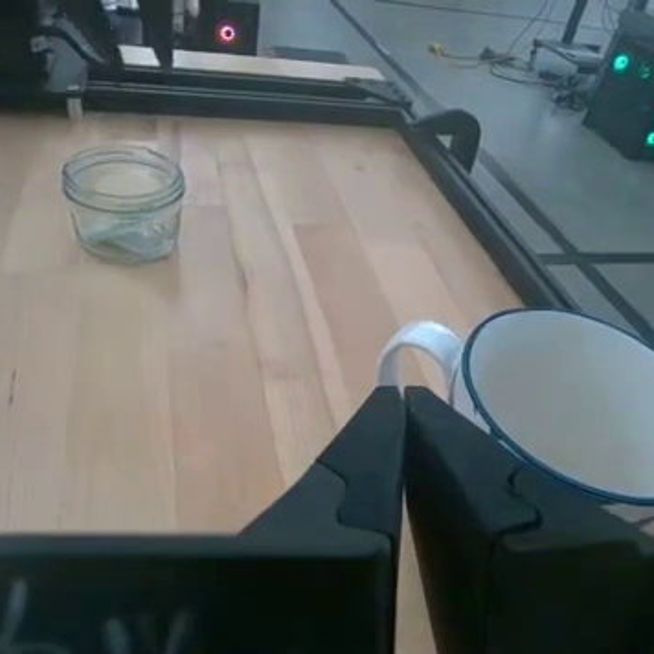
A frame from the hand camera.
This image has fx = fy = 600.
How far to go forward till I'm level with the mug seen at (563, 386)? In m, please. 0.097 meters along the approach axis.
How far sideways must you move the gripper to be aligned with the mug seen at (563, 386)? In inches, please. Roughly 2.6 inches to the right for the mug seen at (563, 386).
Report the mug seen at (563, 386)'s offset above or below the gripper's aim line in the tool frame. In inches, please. The TCP, moving up or down in the gripper frame to center on the mug seen at (563, 386), needs to go 1.5 inches down.
